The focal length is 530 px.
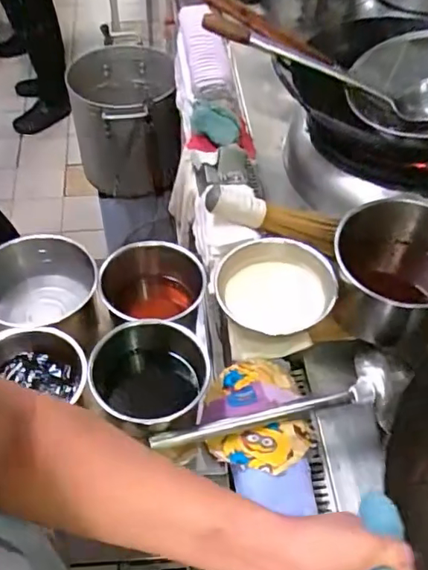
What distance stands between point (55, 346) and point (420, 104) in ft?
2.827

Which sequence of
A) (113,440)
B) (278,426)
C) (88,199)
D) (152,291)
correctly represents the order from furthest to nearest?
(88,199) → (152,291) → (278,426) → (113,440)

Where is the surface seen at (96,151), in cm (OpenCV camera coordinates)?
(-32.2, -35.6, 150.8)

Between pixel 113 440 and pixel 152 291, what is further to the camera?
pixel 152 291

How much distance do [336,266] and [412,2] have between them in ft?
3.087

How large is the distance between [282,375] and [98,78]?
1121 mm

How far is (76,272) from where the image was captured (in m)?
0.844

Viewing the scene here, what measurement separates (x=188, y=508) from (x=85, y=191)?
1849 mm

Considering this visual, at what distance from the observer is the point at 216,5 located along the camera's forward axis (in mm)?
1039

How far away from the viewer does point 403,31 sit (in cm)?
124.6

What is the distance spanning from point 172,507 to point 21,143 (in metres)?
2.312

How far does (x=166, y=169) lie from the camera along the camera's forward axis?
148.1 centimetres

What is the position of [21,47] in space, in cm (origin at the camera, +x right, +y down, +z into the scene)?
(-80.0, -96.3, 234.1)

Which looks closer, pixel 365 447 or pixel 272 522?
pixel 272 522

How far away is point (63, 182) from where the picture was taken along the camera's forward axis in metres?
2.103

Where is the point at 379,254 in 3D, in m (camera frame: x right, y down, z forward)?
(0.267, -0.045, 0.896)

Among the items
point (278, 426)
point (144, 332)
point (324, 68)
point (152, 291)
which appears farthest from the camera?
point (324, 68)

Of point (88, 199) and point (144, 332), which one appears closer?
point (144, 332)

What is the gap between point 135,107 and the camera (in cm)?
138.5

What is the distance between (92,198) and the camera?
2.074 m

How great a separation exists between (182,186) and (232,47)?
381 mm

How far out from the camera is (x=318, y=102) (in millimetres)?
1172

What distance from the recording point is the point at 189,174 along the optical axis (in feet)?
3.631
